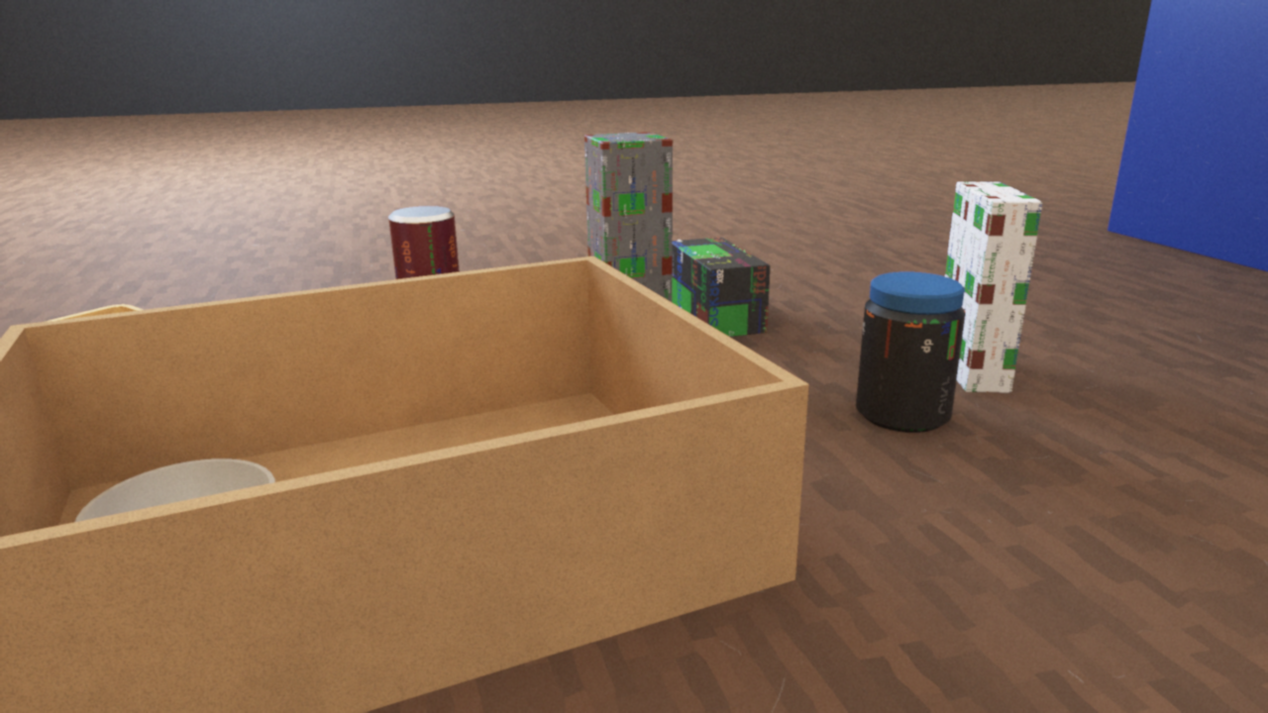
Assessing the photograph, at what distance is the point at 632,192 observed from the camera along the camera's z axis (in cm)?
75.4

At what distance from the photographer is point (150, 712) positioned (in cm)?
34.2

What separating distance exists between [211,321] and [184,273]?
62.4 centimetres

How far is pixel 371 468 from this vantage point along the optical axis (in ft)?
1.152

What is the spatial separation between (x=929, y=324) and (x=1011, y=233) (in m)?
0.128

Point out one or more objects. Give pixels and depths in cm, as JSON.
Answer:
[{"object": "jar", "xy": [910, 351], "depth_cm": 61.7}]

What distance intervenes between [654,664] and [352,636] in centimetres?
14.3

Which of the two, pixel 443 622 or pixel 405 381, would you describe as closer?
pixel 443 622

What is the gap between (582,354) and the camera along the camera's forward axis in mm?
702

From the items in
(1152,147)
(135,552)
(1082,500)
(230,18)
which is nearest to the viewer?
(135,552)

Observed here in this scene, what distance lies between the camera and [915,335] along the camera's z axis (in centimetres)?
61.2

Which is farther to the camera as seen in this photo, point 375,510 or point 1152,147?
point 1152,147

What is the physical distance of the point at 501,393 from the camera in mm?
682

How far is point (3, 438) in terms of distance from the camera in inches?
18.05

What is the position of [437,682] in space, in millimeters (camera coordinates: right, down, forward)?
(-93, 154, 395)

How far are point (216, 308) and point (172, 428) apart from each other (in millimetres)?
92

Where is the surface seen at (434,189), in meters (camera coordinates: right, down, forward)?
(-0.407, -0.340, 1.707)

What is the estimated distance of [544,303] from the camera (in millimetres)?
672
